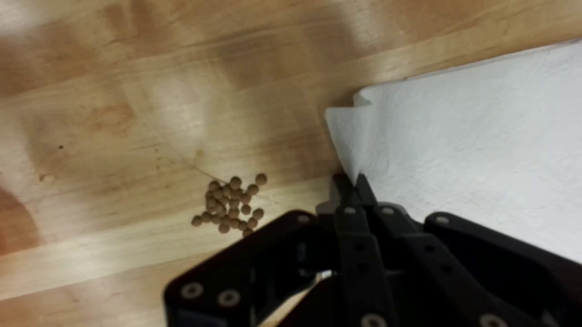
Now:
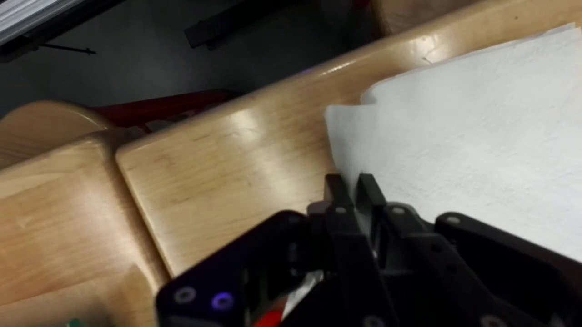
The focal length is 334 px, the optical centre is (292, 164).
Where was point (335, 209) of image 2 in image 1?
on the gripper
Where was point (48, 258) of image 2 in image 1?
out of view
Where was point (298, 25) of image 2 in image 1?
out of view
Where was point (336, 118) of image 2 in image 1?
moved
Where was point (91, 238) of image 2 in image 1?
out of view
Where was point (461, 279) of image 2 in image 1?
on the gripper
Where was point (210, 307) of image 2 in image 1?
on the gripper
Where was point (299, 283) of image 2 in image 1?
on the gripper
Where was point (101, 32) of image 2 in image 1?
out of view
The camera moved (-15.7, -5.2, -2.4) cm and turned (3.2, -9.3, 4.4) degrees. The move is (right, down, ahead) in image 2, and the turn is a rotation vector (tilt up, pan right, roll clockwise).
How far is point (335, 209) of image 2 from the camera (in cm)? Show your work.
In image 1: it moves with the camera, so can't triangulate
Depth ~ 12.9 cm
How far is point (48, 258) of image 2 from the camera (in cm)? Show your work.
In image 1: out of view, so can't triangulate
Depth ~ 24.6 cm
